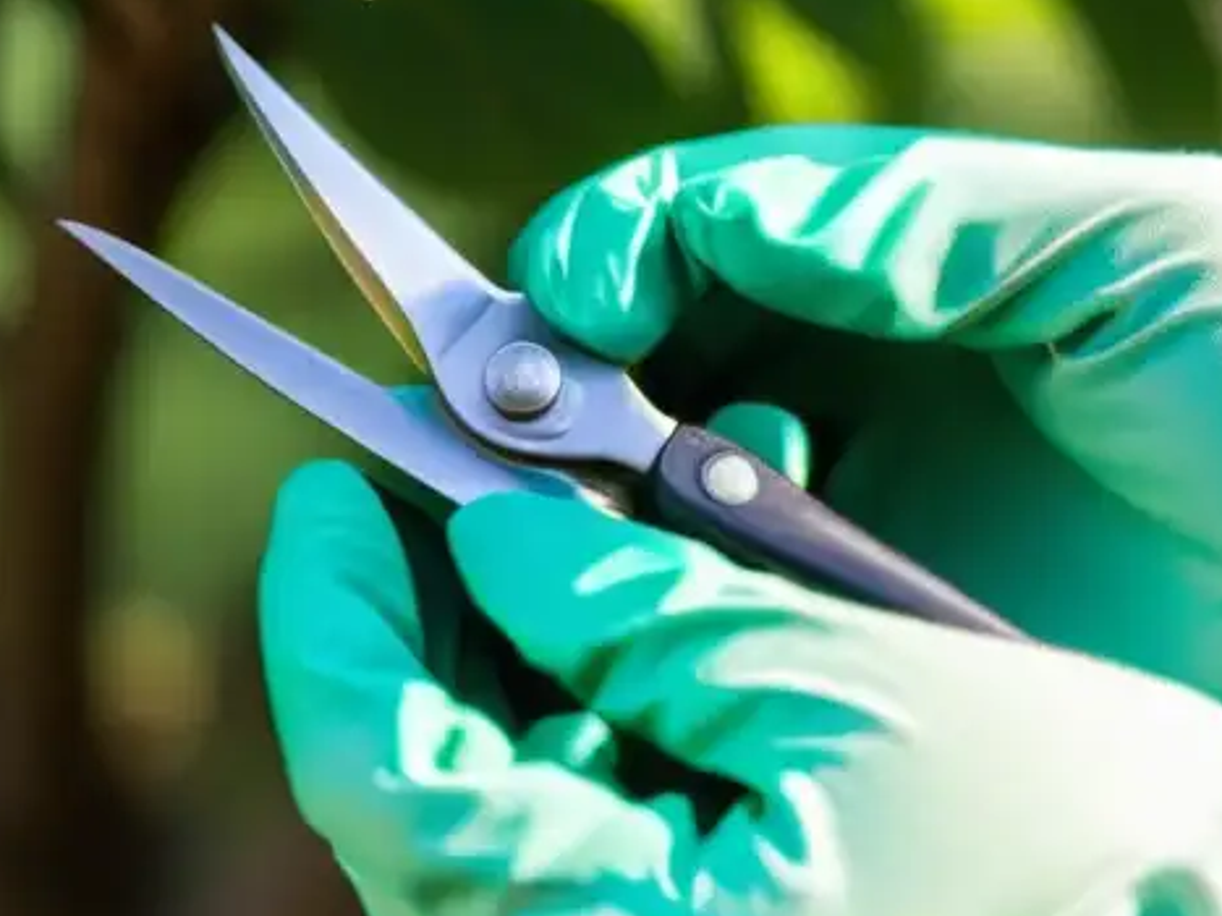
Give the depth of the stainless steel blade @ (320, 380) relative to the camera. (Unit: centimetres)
It's about 61.9 cm away.
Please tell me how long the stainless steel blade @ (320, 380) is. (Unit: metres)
Approximately 0.074 m.
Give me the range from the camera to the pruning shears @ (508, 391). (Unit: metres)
That's 0.620 m.
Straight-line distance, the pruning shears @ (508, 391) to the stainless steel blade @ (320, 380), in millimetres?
It comes to 24 mm.
